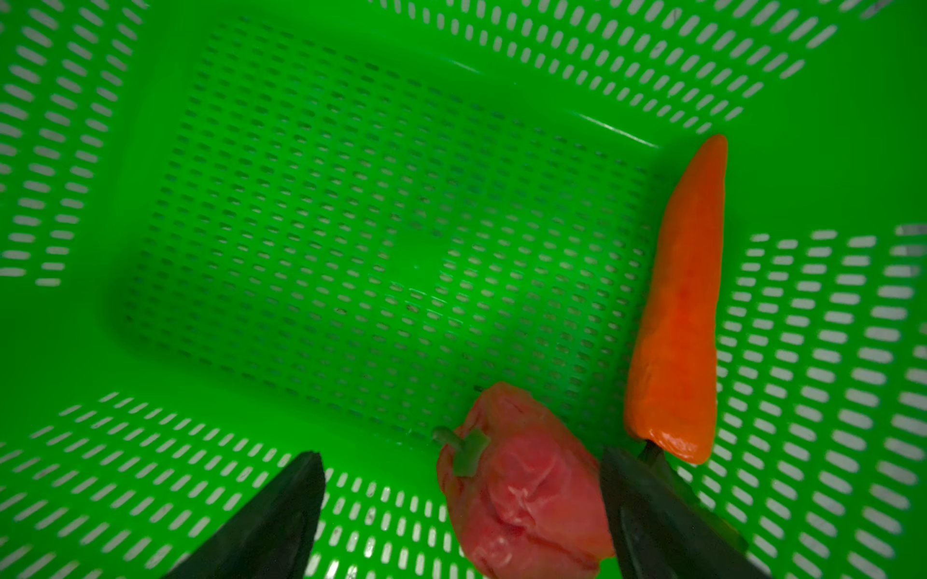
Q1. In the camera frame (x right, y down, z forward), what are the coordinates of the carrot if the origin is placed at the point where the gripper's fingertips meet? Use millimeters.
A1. (107, -37, 58)

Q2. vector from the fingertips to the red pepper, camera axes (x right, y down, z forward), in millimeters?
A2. (25, 19, 25)

